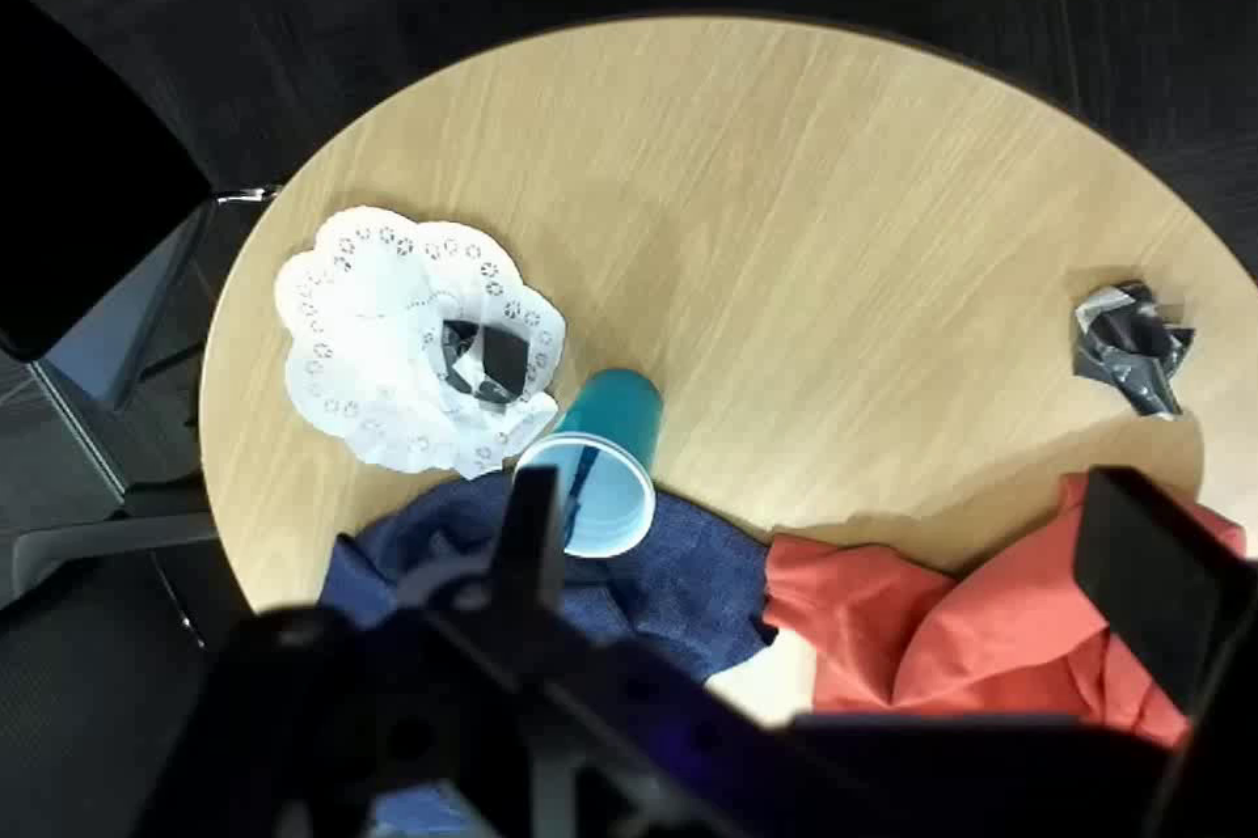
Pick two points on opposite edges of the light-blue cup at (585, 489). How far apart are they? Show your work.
Real size ≈ 13.3 cm
Endpoints: (580, 555), (595, 374)
Apparent size = √((595 - 580)² + (555 - 374)²) = 182 px
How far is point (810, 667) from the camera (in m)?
0.844
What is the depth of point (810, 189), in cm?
62.6
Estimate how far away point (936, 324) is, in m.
0.658
